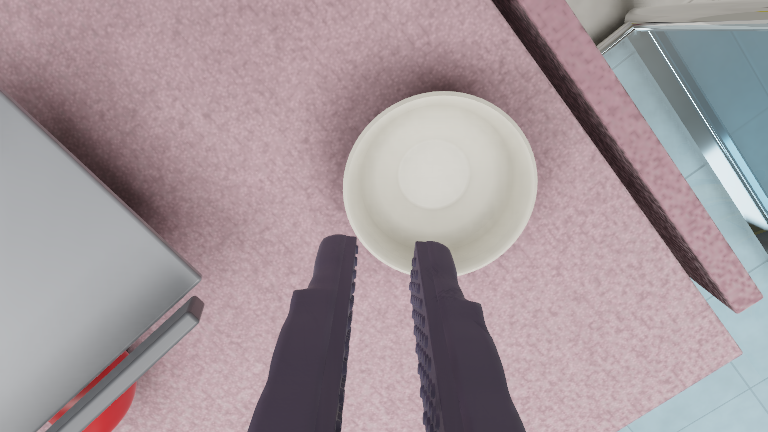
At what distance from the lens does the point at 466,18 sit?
276mm

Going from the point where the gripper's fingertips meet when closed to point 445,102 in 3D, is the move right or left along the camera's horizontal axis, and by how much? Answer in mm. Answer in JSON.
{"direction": "right", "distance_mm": 31}

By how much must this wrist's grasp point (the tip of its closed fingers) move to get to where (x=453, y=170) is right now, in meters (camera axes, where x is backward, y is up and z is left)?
(-0.129, 0.041, -0.040)

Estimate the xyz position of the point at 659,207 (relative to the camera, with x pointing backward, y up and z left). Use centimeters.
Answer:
(-31.9, 0.5, -16.9)

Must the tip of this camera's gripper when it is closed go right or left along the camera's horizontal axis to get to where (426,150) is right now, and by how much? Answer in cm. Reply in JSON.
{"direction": "right", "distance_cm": 2.4}

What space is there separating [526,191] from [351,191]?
0.299 ft

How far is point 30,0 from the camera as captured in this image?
0.886 feet

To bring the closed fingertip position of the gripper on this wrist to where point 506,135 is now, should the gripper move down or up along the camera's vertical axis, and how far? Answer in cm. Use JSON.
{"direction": "up", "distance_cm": 5.6}

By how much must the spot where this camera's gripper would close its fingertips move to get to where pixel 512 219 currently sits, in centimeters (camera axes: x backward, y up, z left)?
(-11.3, 1.3, -6.9)

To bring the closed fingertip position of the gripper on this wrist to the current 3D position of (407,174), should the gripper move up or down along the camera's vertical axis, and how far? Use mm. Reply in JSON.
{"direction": "up", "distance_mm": 38}

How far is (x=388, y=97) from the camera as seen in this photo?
28.9 cm

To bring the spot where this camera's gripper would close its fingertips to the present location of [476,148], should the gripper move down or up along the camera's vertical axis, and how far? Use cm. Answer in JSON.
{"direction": "up", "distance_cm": 5.2}

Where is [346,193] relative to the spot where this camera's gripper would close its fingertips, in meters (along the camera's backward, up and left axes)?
(-0.099, 0.026, 0.019)

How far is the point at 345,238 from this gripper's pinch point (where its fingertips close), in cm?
1.6

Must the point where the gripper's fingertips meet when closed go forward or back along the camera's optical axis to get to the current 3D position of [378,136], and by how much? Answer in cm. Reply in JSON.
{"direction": "forward", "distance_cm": 11.0}

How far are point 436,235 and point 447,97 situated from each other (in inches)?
3.36

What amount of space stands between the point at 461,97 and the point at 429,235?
86 millimetres

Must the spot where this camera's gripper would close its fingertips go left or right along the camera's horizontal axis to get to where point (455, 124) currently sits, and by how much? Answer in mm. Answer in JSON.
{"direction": "right", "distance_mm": 39}

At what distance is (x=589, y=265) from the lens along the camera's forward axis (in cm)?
32.6

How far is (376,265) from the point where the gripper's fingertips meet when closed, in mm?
157
